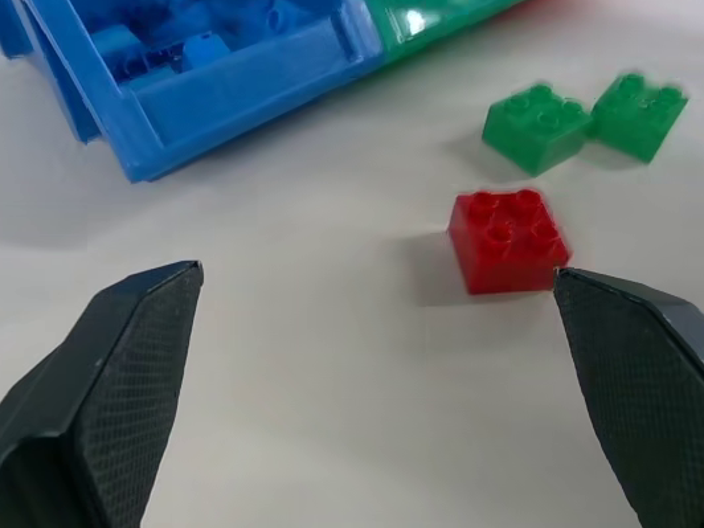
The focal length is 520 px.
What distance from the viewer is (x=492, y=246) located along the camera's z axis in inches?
6.87

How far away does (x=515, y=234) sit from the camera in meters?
0.18

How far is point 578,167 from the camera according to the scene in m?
0.23

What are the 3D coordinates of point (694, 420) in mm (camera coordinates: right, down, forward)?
(42, 19, 65)

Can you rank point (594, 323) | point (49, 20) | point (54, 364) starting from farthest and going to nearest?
1. point (49, 20)
2. point (594, 323)
3. point (54, 364)

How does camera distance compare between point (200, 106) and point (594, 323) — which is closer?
point (594, 323)

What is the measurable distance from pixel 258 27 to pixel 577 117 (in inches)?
6.04

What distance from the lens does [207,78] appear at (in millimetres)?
200

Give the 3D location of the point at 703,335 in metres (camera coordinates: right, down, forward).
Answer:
(0.047, 0.010, 0.070)

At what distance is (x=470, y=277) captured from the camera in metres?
0.18

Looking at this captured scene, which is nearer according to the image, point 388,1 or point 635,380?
point 635,380

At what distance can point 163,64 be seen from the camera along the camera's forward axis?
22.6 cm

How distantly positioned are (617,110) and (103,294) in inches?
9.22

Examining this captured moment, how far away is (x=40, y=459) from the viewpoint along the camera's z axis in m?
0.06

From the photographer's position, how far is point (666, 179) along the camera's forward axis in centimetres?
22.5

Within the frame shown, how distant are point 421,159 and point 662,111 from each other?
11.0 centimetres

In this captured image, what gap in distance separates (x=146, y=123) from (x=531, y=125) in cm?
15.9

